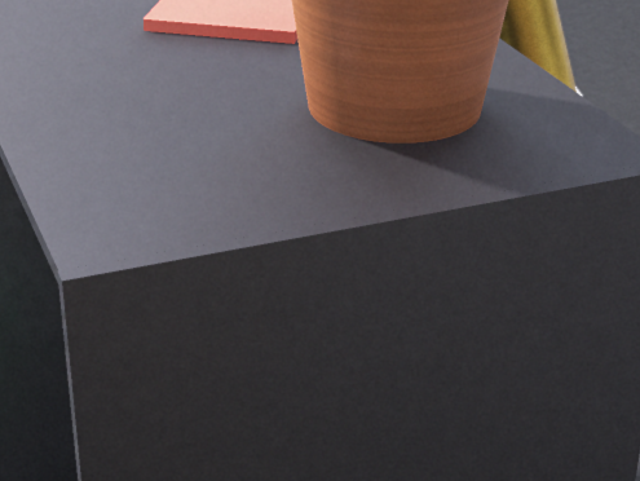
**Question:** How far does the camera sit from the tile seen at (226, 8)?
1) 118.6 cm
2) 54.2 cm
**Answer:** 2)

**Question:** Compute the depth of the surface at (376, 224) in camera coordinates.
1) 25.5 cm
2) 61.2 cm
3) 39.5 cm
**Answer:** 3)

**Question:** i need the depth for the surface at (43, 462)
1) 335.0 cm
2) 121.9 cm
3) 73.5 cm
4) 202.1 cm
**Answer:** 3)

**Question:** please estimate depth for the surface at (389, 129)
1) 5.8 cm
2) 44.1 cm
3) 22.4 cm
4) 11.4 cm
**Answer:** 2)

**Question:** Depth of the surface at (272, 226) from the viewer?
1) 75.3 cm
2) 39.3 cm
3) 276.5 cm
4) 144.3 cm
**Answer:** 2)

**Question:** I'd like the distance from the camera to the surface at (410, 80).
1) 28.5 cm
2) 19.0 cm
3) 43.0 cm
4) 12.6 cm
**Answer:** 3)

